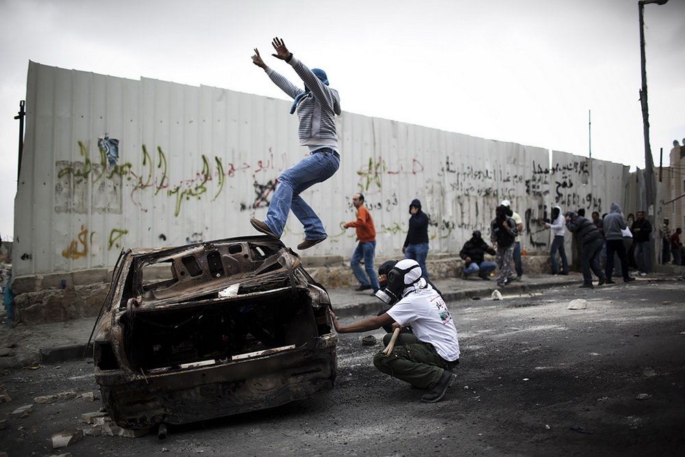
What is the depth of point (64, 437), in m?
3.580
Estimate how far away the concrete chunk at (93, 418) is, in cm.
404.7
